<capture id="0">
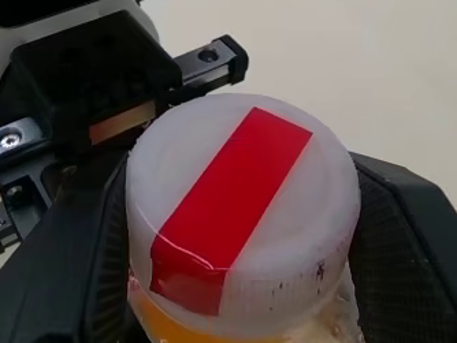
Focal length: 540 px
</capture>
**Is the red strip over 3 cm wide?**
No

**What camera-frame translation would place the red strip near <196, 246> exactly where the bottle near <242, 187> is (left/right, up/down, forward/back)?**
0.8 cm to the right, 0.8 cm up, 0.6 cm forward

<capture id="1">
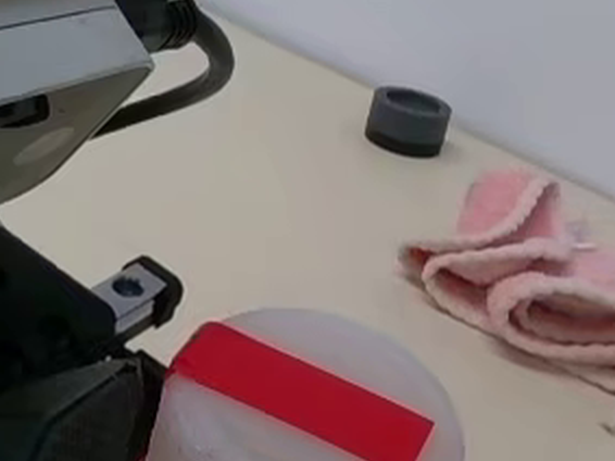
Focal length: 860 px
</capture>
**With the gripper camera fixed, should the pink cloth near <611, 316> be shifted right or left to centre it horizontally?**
Left

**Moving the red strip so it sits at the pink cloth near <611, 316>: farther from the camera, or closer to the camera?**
Farther

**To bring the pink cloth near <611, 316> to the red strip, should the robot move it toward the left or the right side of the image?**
Left

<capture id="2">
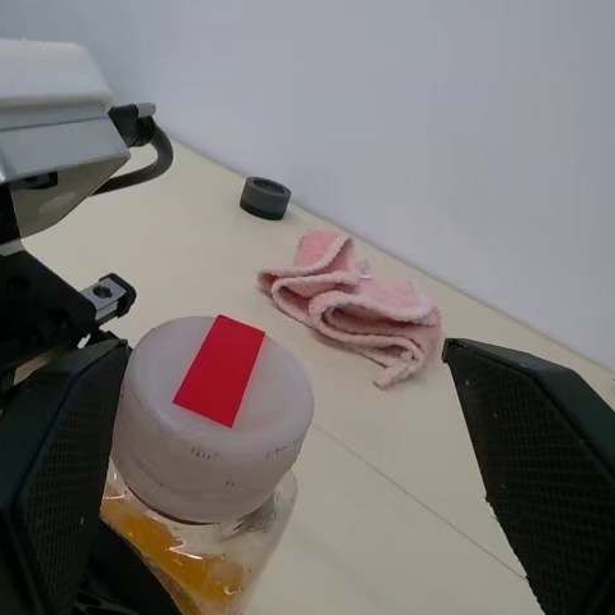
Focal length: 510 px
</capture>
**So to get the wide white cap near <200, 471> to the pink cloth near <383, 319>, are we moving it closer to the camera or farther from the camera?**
Farther

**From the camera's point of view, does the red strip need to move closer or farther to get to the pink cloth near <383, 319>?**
Farther

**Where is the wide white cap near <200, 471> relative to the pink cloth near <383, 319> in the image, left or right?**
Left

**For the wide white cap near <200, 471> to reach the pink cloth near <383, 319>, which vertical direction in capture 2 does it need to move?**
Up

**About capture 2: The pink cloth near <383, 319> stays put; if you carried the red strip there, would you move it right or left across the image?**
Right

